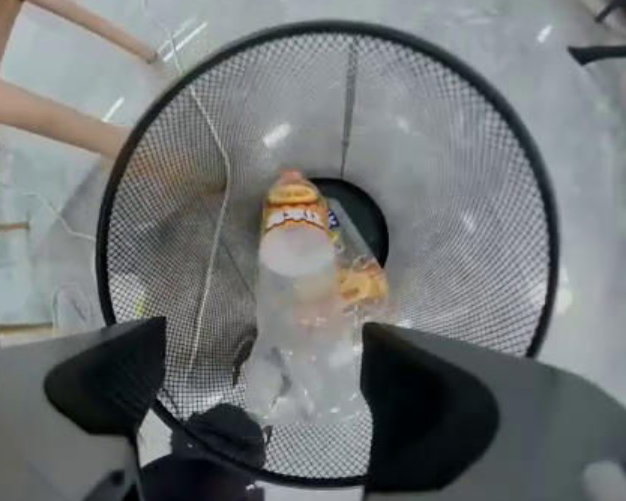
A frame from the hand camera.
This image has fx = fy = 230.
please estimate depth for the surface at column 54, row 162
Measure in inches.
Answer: 16.6 in
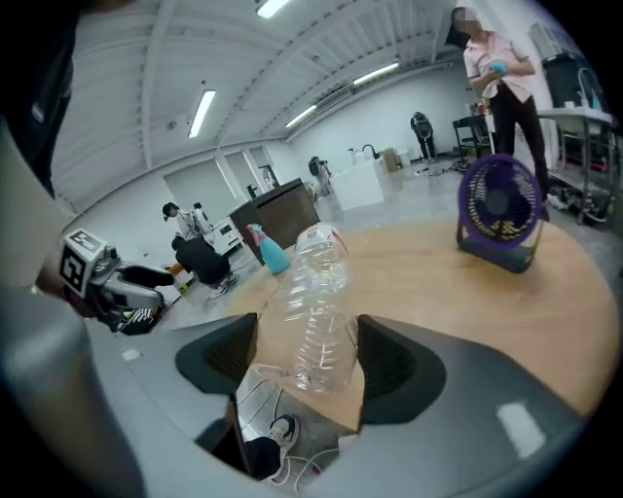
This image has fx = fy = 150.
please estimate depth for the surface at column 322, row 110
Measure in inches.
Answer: 150.7 in
